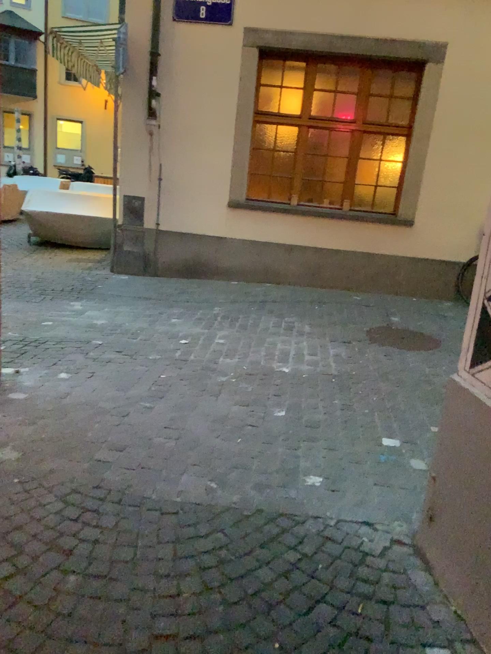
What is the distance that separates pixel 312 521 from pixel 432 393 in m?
1.96

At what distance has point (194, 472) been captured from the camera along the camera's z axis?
2592mm

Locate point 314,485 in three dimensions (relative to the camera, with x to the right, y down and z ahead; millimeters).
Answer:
(328, 777, 2547)

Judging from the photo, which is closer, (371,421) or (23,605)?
(23,605)

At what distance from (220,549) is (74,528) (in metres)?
0.56

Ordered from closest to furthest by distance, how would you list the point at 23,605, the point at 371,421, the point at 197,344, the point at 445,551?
the point at 23,605 < the point at 445,551 < the point at 371,421 < the point at 197,344

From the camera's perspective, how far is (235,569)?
6.40 feet

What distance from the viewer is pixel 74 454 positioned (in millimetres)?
2621

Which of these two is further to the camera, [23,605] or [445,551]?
[445,551]

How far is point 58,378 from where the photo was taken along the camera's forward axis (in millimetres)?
3619

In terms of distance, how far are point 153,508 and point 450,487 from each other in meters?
1.18

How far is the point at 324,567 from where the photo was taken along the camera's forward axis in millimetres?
1995

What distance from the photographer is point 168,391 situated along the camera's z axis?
359 cm

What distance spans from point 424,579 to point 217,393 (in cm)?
191

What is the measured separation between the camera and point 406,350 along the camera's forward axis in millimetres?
4895

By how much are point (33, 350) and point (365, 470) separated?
8.92 ft

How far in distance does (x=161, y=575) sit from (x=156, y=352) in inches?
102

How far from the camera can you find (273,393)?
368 centimetres

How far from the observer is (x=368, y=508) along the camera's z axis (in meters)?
2.38

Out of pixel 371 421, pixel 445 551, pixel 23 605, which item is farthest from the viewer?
pixel 371 421

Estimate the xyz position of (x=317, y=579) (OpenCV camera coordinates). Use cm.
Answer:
(26, 92, 193)

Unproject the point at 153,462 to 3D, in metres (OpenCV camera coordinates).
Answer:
(-0.44, 0.69, 2.65)
